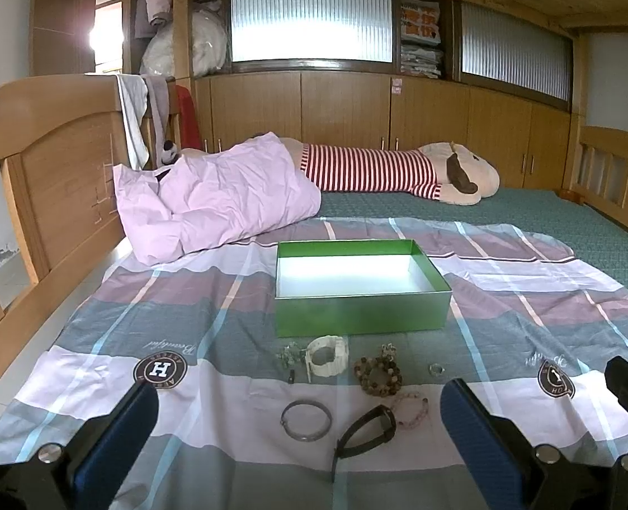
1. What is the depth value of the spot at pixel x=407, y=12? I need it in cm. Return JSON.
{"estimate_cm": 138}
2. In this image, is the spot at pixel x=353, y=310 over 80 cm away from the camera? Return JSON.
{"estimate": false}
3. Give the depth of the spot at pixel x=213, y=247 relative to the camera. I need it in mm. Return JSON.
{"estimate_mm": 784}
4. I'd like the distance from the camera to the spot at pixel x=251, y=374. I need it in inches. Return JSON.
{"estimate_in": 17}
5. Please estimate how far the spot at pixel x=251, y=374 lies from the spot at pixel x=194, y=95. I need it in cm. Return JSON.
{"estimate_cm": 125}
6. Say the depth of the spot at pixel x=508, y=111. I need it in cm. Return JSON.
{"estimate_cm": 137}
